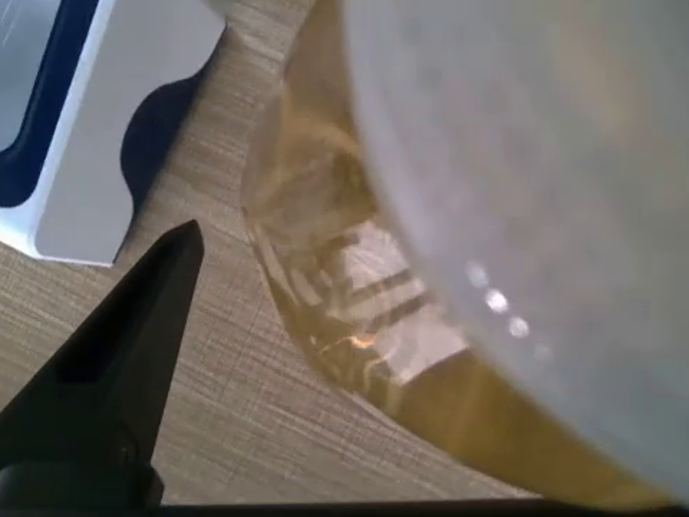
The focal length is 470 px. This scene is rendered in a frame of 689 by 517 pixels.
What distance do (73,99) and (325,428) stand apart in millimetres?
123

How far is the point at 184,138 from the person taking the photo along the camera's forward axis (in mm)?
162

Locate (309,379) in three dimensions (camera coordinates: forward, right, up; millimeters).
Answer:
(156, -12, -40)

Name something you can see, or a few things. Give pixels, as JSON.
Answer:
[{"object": "white cap", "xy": [583, 187]}]

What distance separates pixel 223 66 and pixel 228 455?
0.132m

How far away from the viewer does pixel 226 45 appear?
0.161 m

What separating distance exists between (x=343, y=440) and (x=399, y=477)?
0.072 ft

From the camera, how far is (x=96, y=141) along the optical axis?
13.7 cm

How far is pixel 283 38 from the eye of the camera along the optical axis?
16.1 centimetres

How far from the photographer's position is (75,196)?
13.8 cm

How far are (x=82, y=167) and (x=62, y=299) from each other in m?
0.054

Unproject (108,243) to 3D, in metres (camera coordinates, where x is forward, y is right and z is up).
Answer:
(0.156, -0.078, 0.005)

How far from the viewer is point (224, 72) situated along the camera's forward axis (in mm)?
161

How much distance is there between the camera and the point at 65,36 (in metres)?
0.124

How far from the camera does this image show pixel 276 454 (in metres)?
0.156
